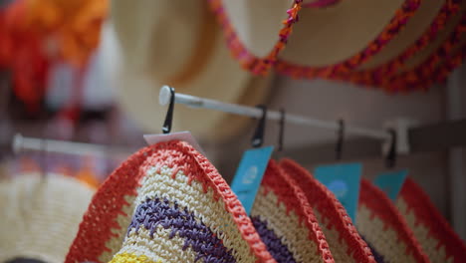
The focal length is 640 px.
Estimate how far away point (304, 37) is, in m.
0.568
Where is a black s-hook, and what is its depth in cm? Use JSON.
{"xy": [169, 114], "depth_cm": 52.2}
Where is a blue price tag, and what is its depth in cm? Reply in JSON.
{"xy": [250, 175], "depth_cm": 52.8}
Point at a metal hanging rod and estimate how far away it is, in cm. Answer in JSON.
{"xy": [270, 114], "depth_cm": 58.0}
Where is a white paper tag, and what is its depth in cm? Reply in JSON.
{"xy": [174, 136], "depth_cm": 50.3}
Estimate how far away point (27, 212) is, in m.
0.719
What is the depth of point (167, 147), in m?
0.501
